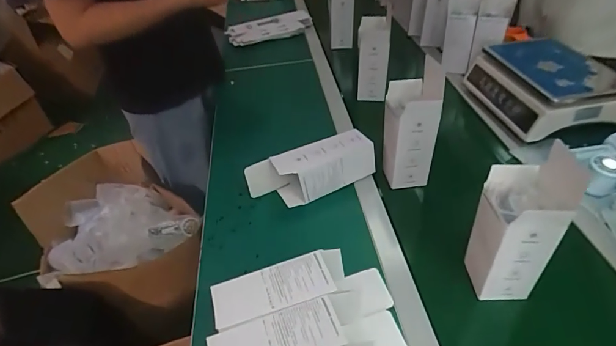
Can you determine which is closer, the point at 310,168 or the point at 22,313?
the point at 310,168

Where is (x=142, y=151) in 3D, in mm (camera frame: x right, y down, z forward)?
(-544, -71, 1278)

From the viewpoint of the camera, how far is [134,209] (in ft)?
3.915

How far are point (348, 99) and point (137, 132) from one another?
1.924 feet

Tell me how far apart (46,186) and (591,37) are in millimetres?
1687

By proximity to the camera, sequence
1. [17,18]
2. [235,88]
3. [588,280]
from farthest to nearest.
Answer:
[17,18], [235,88], [588,280]

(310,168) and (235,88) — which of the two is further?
(235,88)

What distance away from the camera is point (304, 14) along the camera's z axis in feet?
4.672

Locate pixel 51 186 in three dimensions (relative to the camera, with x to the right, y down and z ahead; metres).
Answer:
(-0.810, 0.043, 1.232)

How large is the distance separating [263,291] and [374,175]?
0.359 meters

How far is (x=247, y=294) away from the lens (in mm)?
528

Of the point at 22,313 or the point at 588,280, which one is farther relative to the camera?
the point at 22,313

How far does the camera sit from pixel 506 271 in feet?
1.758

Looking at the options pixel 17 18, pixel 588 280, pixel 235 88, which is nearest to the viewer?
pixel 588 280

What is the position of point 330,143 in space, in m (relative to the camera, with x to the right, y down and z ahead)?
(0.046, -0.058, 0.775)

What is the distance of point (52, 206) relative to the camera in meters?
1.221

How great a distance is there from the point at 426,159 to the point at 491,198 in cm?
22.5

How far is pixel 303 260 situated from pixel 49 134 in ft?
7.009

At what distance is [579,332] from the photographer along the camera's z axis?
1.746ft

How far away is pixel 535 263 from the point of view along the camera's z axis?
0.520 metres

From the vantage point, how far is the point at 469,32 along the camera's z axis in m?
1.063

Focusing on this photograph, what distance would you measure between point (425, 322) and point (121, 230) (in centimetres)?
86.7

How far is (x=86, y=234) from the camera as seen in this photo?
1208mm
